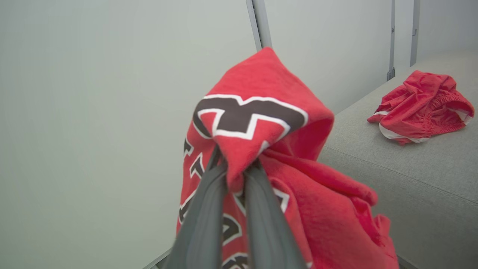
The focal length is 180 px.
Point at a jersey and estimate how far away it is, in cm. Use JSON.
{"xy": [261, 123], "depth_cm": 8.5}
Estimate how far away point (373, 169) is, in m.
0.423
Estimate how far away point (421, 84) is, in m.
0.405
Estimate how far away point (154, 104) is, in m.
0.544
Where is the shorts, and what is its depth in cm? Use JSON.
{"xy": [422, 107], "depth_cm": 39.7}
